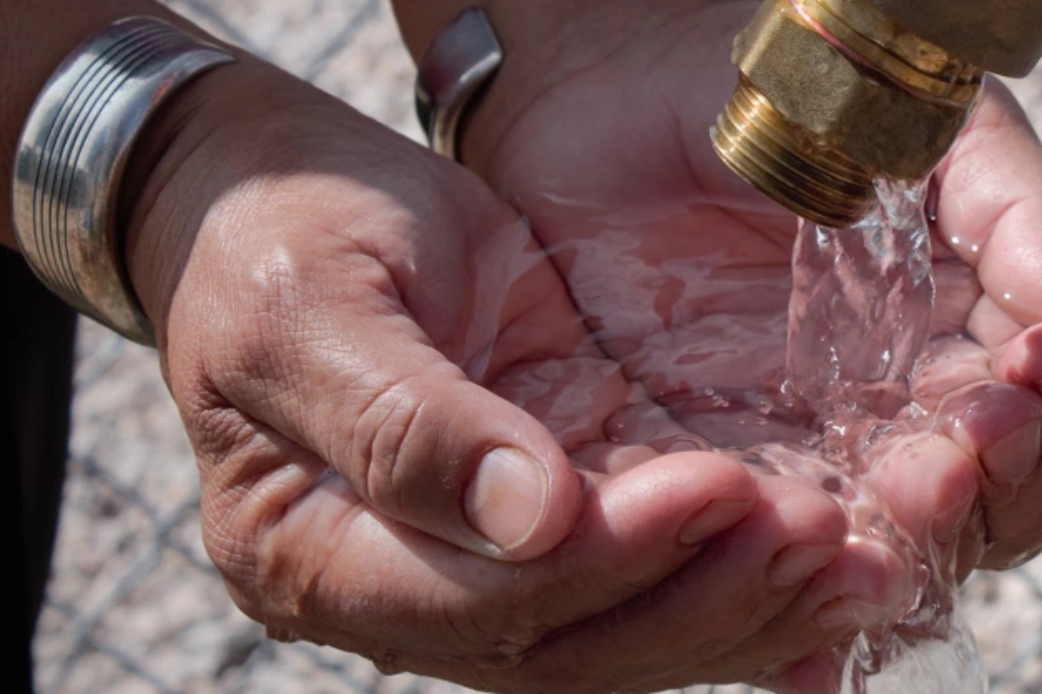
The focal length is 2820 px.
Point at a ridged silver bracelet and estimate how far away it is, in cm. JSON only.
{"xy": [97, 161], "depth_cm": 51.7}
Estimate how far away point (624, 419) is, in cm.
55.7
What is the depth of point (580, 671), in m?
0.501
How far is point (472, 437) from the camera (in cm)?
47.3
